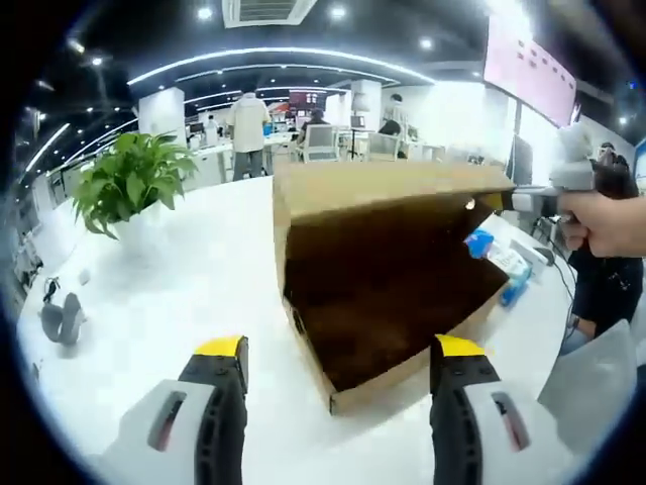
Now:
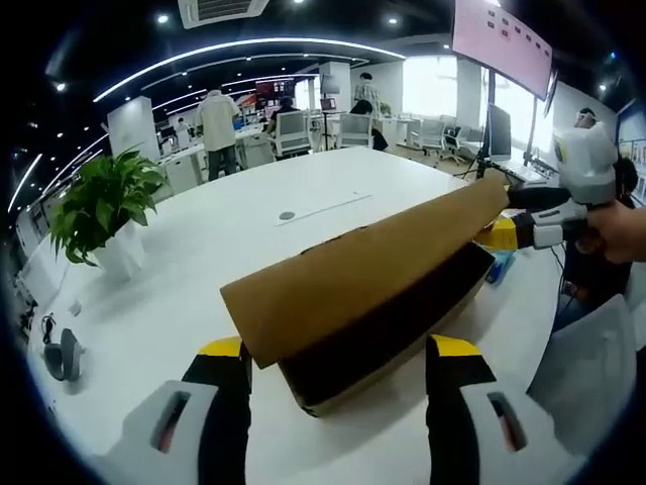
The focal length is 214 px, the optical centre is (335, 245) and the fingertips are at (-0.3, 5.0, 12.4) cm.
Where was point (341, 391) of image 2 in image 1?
[353, 387]
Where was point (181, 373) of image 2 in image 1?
[178, 372]
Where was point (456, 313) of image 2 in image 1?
[468, 328]
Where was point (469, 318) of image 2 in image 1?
[481, 335]
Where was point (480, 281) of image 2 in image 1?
[494, 298]
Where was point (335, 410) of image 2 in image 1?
[346, 410]
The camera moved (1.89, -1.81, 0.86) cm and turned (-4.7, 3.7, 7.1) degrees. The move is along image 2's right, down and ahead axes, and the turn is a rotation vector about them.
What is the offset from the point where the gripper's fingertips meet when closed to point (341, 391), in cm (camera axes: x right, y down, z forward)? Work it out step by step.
Same point in image 1: (353, 387)
Lens distortion: too large to triangulate
Estimated depth: about 14.2 cm
Right of the camera: about 0.5 cm
Down from the camera: about 11.7 cm
From the fingertips = (right, down, depth) - fingertips = (0.5, 11.7, 14.2) - (-0.3, 5.0, 12.4) = (0.8, 6.7, 1.8) cm
Between the fingers? no
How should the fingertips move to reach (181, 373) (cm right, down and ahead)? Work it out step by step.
Same point in image 1: (178, 372)
Lens distortion: too large to triangulate
Estimated depth: about 20.1 cm
Right of the camera: about -21.8 cm
Down from the camera: about 18.0 cm
From the fingertips = (right, down, depth) - fingertips = (-21.8, 18.0, 20.1) - (-0.3, 5.0, 12.4) = (-21.5, 13.0, 7.7) cm
Between the fingers? no
